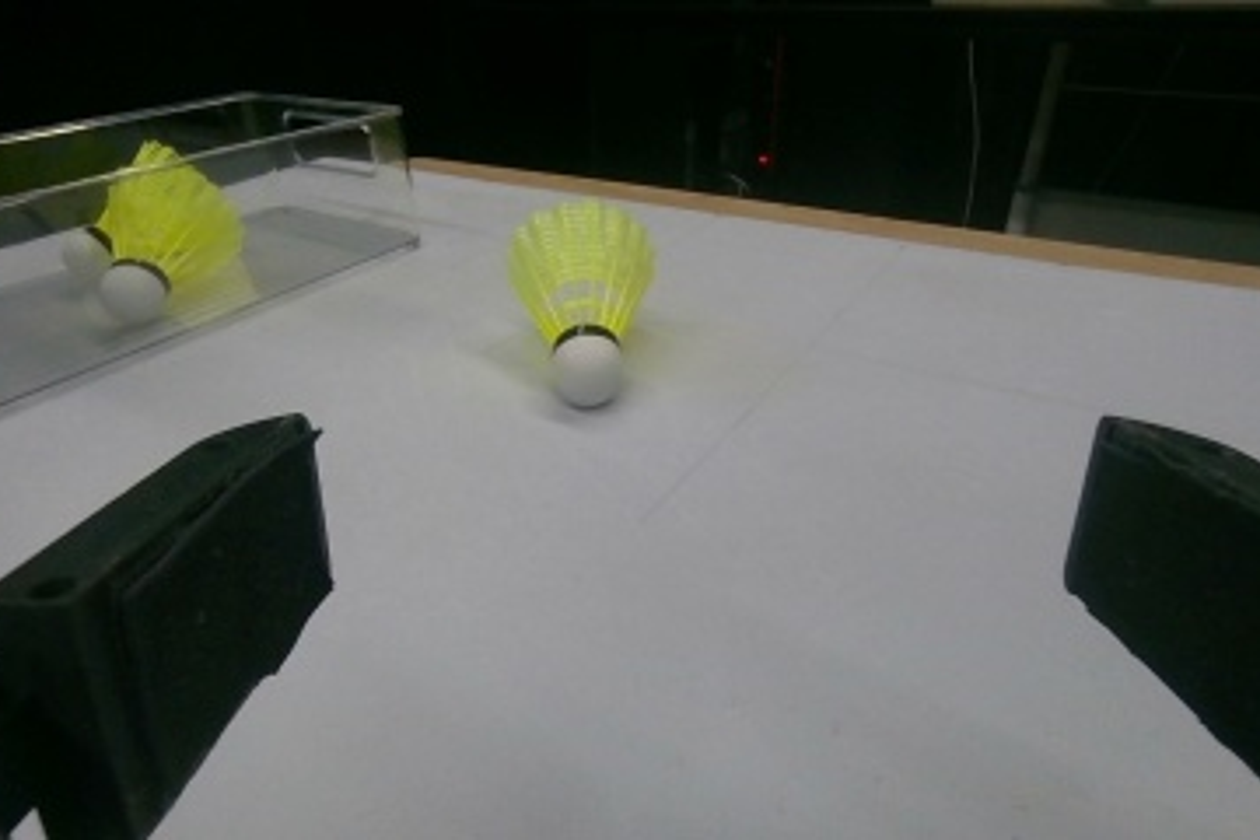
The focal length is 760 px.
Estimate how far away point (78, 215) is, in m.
0.297
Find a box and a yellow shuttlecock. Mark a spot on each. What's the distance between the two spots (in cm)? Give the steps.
Box: pixel (12, 323), depth ≈ 29.7 cm
Yellow shuttlecock: pixel (162, 239), depth ≈ 32.9 cm
Gap across the image ≈ 5.7 cm
Depth gap = 32.9 - 29.7 = 3.2 cm
Straight-line distance = √(gap across the image² + depth gap²) = √(5.7² + 3.2²) = 6.5 cm
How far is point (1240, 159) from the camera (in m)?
1.295
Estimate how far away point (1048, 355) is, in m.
0.312
